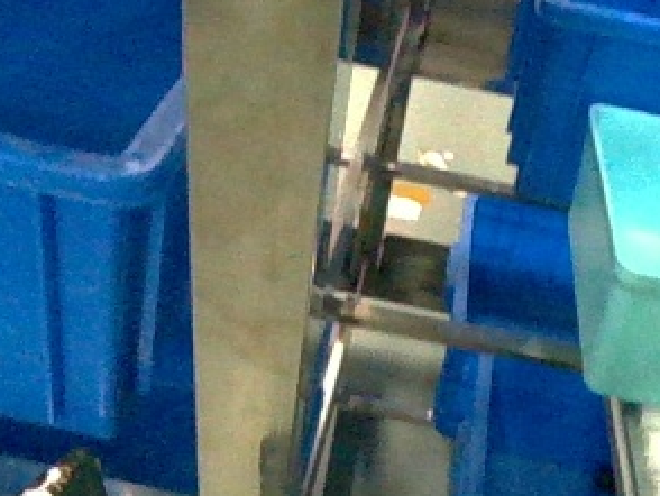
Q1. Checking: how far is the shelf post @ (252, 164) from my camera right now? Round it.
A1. 24 cm

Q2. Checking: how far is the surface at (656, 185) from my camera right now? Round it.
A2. 69 cm

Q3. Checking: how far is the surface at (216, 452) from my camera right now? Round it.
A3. 34 cm

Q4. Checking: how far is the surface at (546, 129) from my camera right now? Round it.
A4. 73 cm

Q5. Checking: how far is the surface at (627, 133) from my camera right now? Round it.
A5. 68 cm

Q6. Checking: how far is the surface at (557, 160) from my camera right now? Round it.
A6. 75 cm

